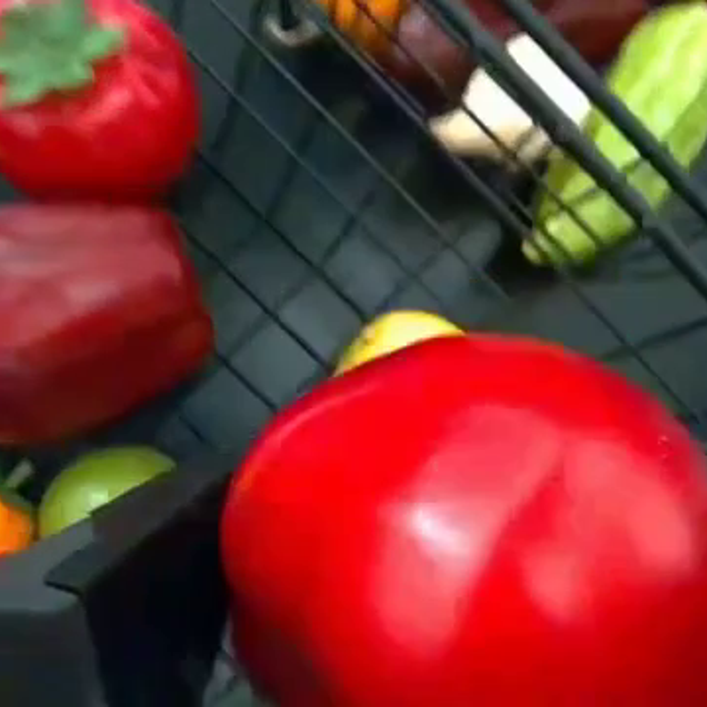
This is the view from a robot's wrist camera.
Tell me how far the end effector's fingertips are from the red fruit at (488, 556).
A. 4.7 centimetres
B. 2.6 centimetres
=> A
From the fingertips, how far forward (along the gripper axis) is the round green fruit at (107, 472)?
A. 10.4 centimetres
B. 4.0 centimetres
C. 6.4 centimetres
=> C
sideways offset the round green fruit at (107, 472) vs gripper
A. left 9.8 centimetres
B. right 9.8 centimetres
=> A
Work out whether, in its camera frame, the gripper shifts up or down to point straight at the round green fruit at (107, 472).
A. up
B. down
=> B
